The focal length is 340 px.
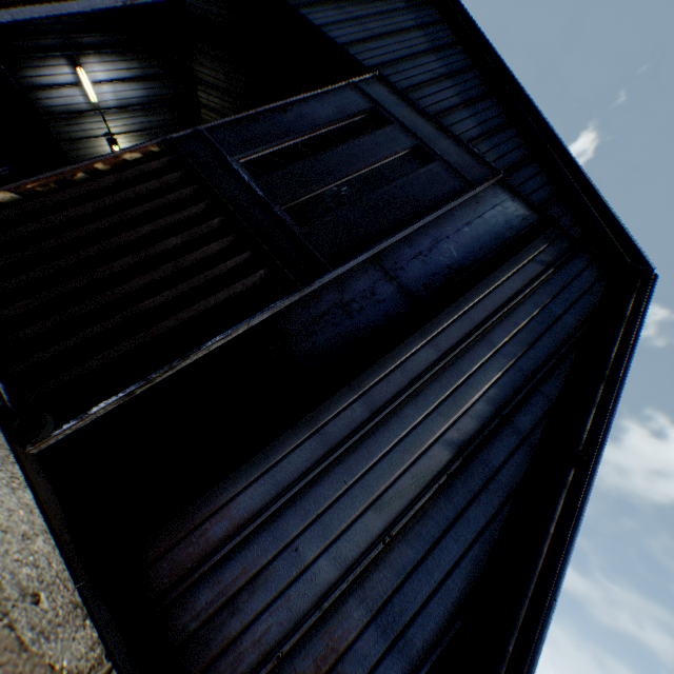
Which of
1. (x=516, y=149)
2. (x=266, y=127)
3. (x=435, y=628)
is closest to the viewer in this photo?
(x=435, y=628)

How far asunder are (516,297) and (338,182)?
4.48 meters

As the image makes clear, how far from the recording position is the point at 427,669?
160 inches

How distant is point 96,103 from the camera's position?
18781 mm

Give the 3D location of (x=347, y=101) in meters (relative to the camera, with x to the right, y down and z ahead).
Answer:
(0.26, -6.06, 8.67)

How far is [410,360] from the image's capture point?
586 centimetres

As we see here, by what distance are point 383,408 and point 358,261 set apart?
2.86 meters

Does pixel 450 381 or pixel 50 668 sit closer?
pixel 50 668

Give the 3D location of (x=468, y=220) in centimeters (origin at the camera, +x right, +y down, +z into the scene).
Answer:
(297, -263, 762)

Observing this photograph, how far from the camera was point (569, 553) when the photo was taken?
4527 mm

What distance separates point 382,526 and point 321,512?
871 mm

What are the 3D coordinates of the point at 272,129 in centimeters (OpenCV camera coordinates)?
(-149, -478, 774)

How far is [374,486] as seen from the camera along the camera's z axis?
4875 millimetres

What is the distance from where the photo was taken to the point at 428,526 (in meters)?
4.75

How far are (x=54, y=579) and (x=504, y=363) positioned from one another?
6787 mm

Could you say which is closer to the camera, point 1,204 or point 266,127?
point 1,204

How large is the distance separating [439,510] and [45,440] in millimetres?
5361

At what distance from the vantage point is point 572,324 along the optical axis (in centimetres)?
678

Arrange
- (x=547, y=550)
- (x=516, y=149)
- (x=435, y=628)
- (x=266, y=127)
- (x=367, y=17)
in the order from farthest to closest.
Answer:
1. (x=367, y=17)
2. (x=516, y=149)
3. (x=266, y=127)
4. (x=547, y=550)
5. (x=435, y=628)

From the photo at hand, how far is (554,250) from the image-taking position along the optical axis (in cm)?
767

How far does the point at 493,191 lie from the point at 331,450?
23.9ft

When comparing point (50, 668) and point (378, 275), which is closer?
point (50, 668)

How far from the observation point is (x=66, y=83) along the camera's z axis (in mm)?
17516
